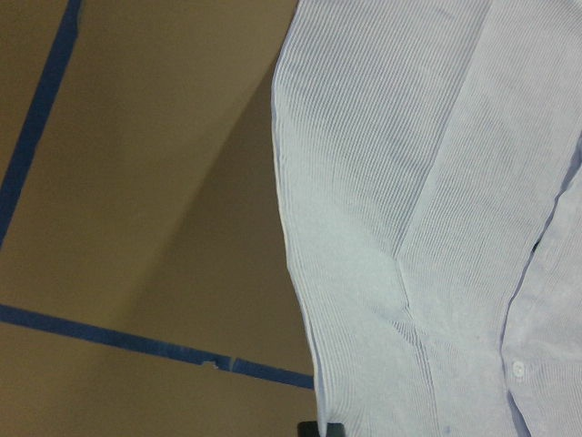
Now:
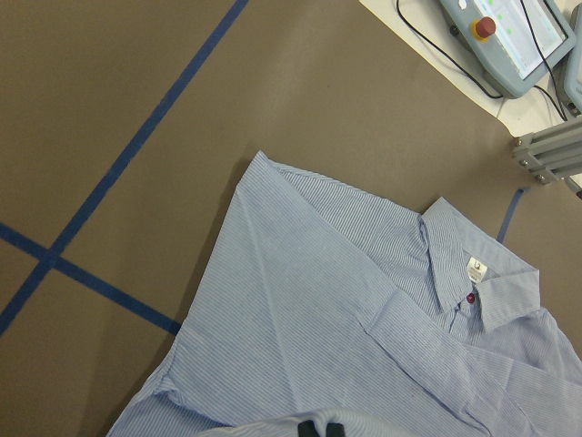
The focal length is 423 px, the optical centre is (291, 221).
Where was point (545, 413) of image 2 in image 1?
out of view
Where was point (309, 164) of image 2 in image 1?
out of view
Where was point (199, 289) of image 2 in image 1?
out of view
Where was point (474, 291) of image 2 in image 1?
out of view
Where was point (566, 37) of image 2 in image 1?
out of view
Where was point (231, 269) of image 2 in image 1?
out of view
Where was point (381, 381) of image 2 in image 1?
out of view
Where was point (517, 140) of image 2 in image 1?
out of view
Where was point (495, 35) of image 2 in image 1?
out of view
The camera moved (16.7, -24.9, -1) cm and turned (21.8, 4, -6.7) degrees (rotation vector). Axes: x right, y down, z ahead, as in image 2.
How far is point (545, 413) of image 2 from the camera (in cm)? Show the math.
Same point in image 1: out of view, so can't triangulate
Estimated depth ≈ 49.4 cm
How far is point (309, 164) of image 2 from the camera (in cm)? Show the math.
Same point in image 1: out of view, so can't triangulate
Estimated depth ≈ 43.0 cm
